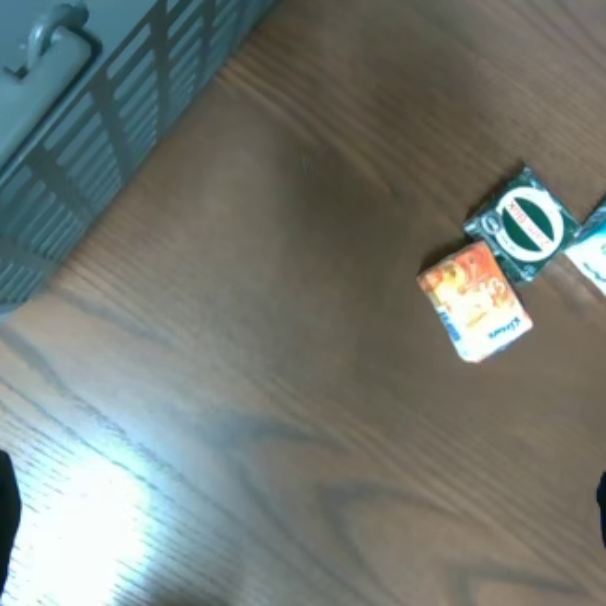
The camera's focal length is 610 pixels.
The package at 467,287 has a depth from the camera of 429 millimetres.
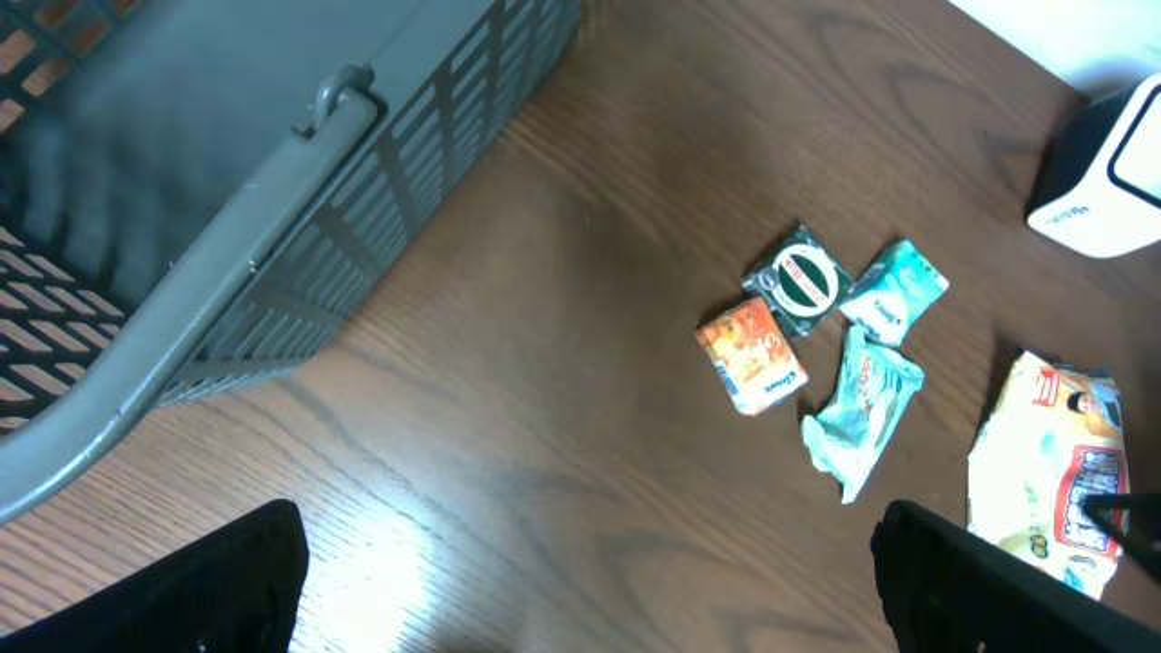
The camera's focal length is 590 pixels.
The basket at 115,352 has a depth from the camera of 142 millimetres.
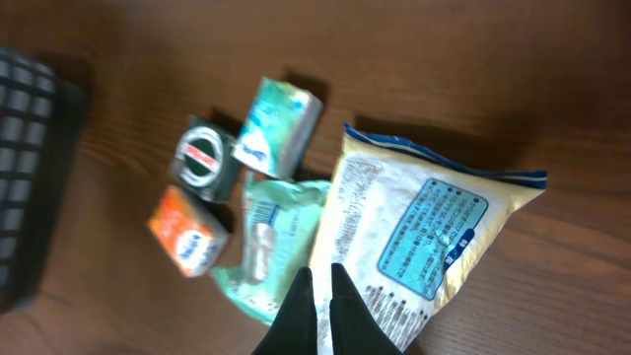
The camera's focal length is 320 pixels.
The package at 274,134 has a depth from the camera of 250 millimetres.
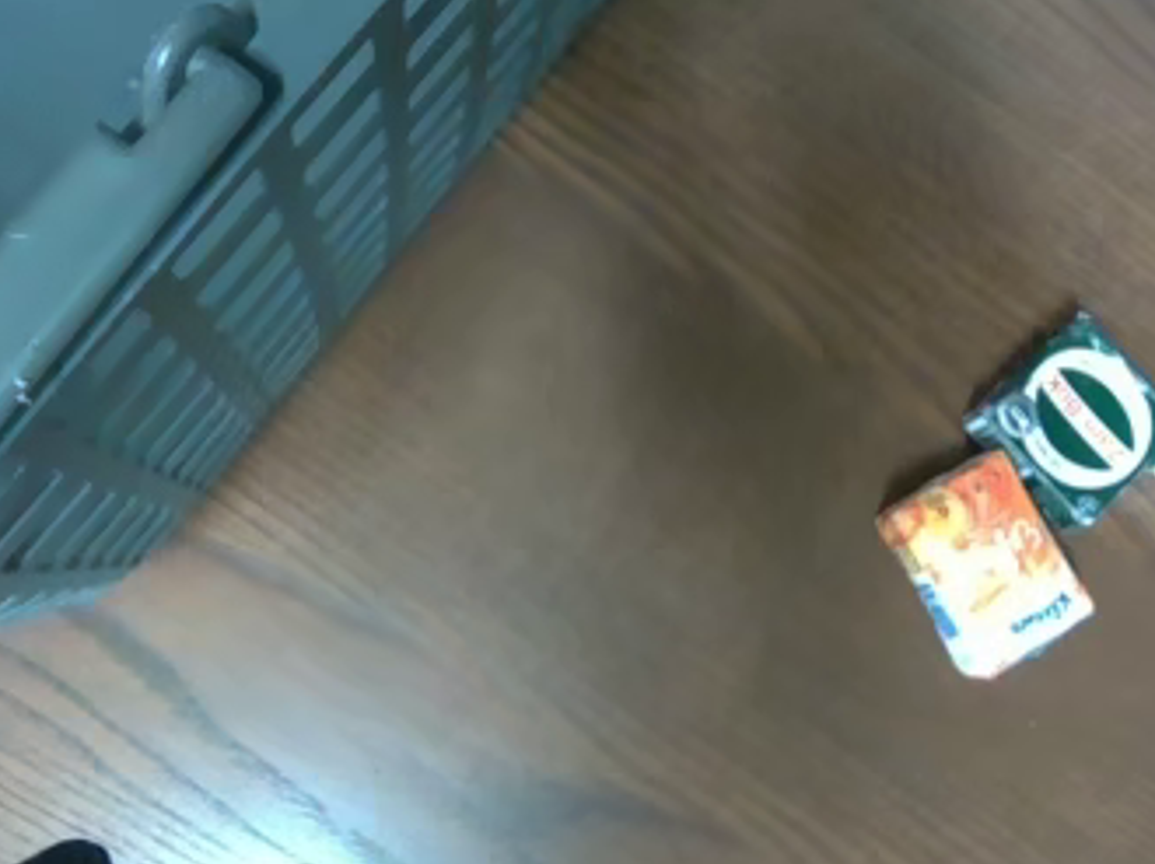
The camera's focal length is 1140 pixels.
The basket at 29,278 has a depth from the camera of 176 millimetres.
